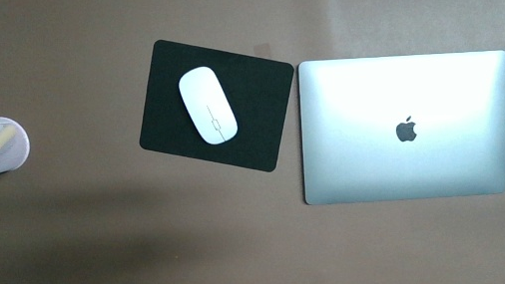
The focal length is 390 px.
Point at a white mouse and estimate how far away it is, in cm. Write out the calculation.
Pixel: (207, 105)
Edge pixels: (191, 70), (224, 141)
Apparent size = √((224 − 191)² + (141 − 70)²) = 78 px
Physical size ≈ 11.1 cm
Depth = focal length × physical size / apparent size = 390 × 11.1 / 78 = 55.5 cm
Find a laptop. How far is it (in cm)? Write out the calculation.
Pixel: (397, 127)
Edge pixels: (401, 56), (409, 198)
Apparent size = √((409 − 401)² + (198 − 56)²) = 142 px
Physical size ≈ 21.0 cm
Depth = focal length × physical size / apparent size = 390 × 21.0 / 142 = 57.7 cm
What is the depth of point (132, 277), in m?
0.602
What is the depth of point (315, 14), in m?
0.554
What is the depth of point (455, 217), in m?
0.590
